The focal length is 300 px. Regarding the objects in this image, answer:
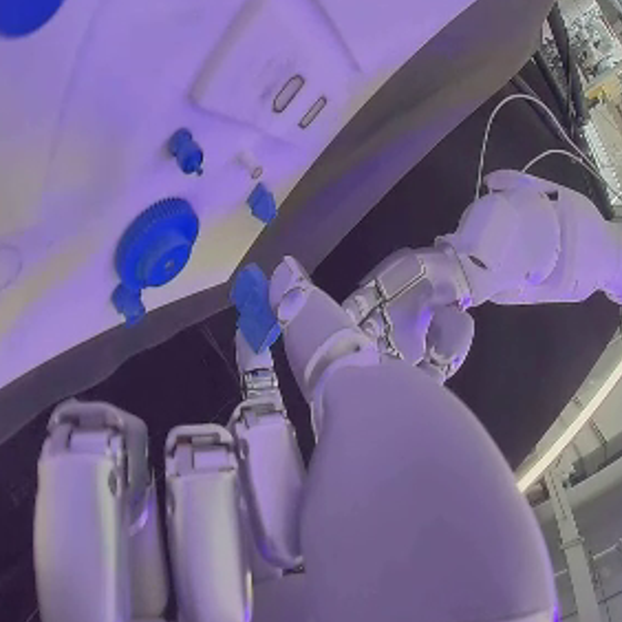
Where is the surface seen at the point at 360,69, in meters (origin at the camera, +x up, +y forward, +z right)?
(0.144, 0.197, 0.033)

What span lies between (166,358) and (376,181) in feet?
2.291

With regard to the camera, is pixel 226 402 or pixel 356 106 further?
pixel 226 402

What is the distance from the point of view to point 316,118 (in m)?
0.215

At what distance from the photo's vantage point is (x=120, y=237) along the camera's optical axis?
0.162 metres

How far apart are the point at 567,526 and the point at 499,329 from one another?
192.9cm

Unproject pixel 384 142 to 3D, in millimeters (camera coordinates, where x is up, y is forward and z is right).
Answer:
(184, 377, 94)

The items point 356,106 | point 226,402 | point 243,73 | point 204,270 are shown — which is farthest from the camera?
point 226,402

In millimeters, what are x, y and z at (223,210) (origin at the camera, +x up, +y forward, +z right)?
(68, 242, -72)

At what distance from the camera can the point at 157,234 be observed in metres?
0.172

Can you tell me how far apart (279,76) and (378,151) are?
0.272m

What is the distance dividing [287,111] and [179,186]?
7.8 centimetres

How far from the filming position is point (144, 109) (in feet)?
0.380

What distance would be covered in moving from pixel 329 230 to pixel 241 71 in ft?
1.473

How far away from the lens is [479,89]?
421 millimetres

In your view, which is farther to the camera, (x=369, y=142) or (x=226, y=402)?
(x=226, y=402)

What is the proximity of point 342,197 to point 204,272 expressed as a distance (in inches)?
9.78

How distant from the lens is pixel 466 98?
0.423m

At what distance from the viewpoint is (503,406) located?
0.957 meters

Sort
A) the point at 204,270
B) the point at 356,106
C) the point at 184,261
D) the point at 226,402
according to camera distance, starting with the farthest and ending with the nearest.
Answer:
the point at 226,402
the point at 204,270
the point at 356,106
the point at 184,261

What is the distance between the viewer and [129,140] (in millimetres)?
121

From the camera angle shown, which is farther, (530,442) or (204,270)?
(530,442)

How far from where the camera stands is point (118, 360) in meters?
0.275
